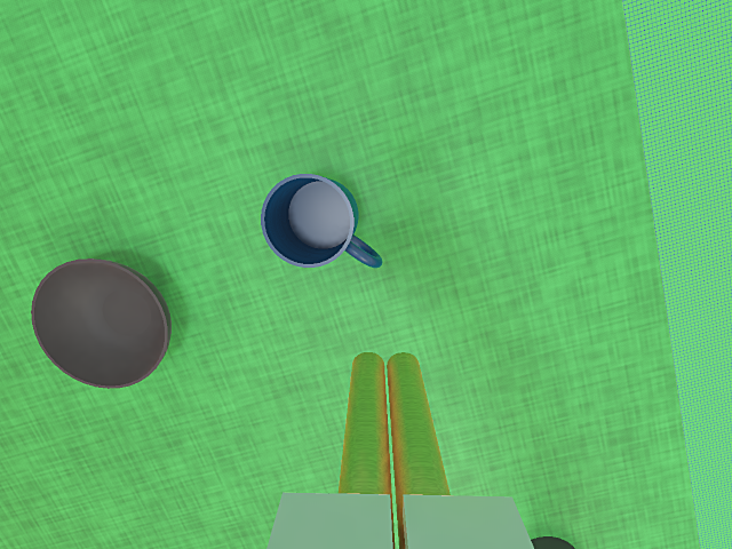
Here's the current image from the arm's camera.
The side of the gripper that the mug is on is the left.
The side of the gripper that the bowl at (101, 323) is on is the left.
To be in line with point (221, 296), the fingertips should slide 172 millimetres to the left.
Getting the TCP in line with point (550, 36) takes 159 millimetres to the right and 197 millimetres up.
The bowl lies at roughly 408 millimetres from the camera.
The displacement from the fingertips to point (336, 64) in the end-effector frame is 41 millimetres to the left, 174 millimetres up and 257 millimetres forward.
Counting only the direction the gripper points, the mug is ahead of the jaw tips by 245 millimetres.
